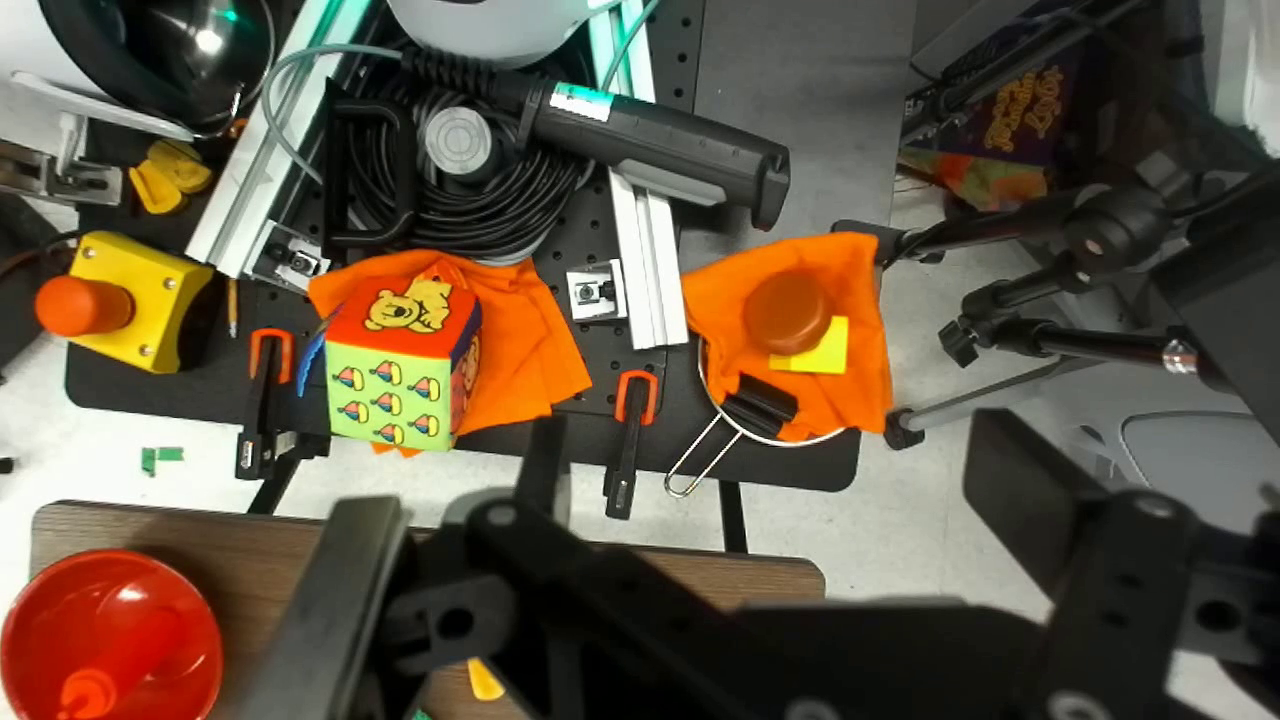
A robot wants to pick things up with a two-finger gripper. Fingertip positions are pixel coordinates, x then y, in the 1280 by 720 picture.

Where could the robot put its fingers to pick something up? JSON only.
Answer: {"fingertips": [[603, 440], [650, 445]]}

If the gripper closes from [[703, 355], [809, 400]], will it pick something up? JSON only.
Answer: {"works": false, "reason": "slips"}

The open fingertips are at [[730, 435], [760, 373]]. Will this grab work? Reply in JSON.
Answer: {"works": true}

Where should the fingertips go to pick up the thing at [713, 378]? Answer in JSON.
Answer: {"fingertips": [[731, 441], [761, 368]]}

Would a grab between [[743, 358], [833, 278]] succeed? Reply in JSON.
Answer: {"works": true}

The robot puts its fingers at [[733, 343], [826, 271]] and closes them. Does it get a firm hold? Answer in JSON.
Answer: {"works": true}

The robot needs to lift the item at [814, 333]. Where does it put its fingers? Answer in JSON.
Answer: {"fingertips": [[747, 354], [838, 296]]}

